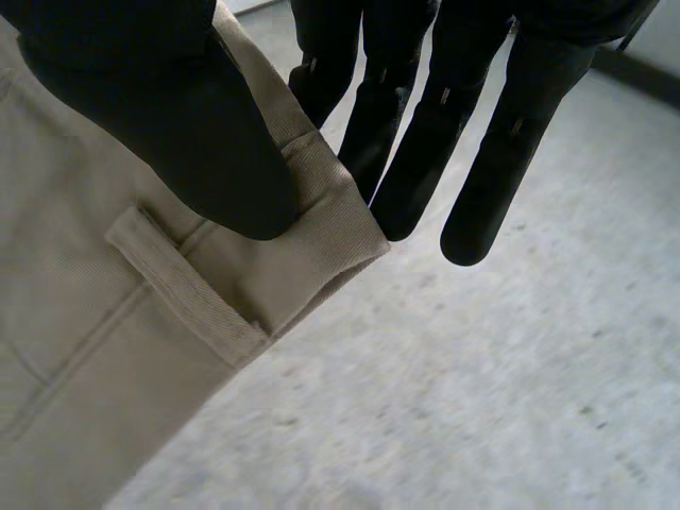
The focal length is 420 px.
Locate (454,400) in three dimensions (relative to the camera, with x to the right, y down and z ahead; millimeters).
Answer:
(153, 192, 540)

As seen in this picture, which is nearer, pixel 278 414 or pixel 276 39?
pixel 278 414

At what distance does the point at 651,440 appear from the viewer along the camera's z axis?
542mm

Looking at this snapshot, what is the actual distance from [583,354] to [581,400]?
0.242ft

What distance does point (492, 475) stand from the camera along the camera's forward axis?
1.606ft

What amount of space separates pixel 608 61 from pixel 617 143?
35.6 cm

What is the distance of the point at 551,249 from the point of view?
2.371ft

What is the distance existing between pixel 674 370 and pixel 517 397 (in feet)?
0.866

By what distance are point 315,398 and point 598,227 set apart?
615mm

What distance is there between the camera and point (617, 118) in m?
1.001

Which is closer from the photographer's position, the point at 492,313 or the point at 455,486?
the point at 455,486

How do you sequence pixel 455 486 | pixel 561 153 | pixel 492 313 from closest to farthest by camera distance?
pixel 455 486
pixel 492 313
pixel 561 153

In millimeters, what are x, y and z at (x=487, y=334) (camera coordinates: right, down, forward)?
(219, 120, 608)

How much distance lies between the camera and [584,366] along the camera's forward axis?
1.960ft

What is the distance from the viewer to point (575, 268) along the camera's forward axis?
705mm

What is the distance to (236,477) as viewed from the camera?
0.453 meters

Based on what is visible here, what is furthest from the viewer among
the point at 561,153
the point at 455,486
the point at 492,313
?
the point at 561,153

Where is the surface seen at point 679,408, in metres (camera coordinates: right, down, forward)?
(0.476, 0.218, 0.576)

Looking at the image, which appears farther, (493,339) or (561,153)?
(561,153)

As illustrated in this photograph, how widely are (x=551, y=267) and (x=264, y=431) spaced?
528 millimetres

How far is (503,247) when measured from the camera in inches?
28.03

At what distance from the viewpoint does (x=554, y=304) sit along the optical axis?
0.655 metres

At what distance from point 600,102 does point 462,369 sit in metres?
0.860
